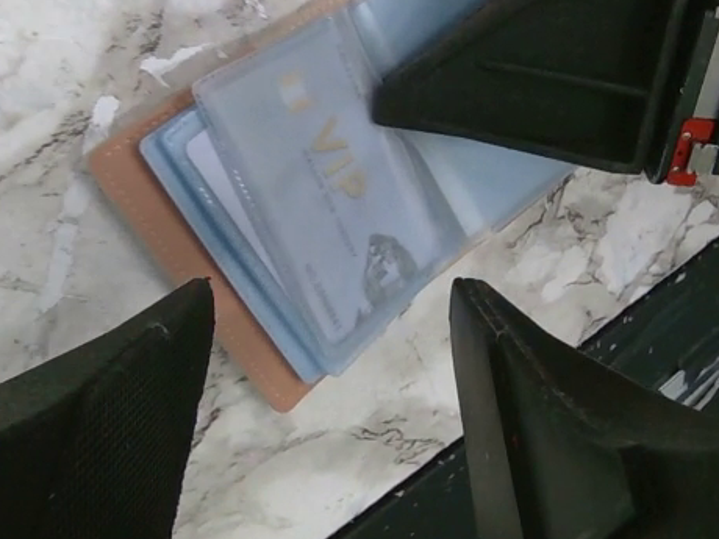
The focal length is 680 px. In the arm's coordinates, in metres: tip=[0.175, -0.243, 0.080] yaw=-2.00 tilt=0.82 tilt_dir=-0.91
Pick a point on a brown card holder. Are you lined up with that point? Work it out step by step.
Brown card holder: at (130, 185)
Spot straight below the gripper: (241, 235)
Offset right in the picture ≈ -0.031 m
Offset up in the picture ≈ 0.017 m
Picture right, in the arm's axes = (cos(yaw), sin(yaw)) = (cos(-2.00), sin(-2.00)) = (-0.416, -0.909)
Picture up, in the arm's axes = (-sin(yaw), cos(yaw)) = (0.909, -0.416)
Move = offset right × picture right + offset up × picture up = -0.031 × (-0.416, -0.909) + 0.017 × (0.909, -0.416) = (0.028, 0.021) m
Goal = tip + move = (0.175, -0.243) + (0.028, 0.021) = (0.203, -0.222) m
Distance to move = √(0.028² + 0.021²) = 0.035 m
Lined up (within 0.02 m)? 0.035 ≥ 0.02, so no
